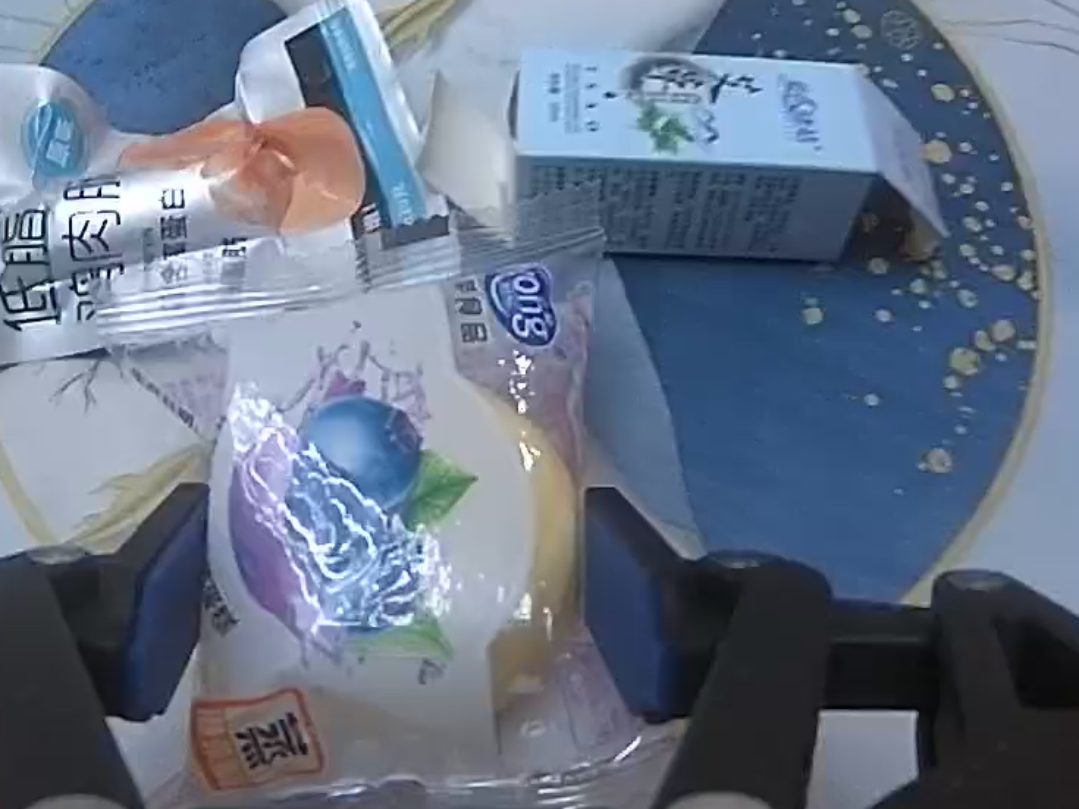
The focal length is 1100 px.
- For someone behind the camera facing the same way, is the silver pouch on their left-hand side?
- yes
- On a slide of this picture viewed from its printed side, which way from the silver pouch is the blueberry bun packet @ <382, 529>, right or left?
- right
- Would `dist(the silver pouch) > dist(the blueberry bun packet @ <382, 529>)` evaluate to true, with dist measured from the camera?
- yes
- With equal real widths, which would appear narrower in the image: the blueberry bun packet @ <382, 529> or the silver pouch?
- the silver pouch
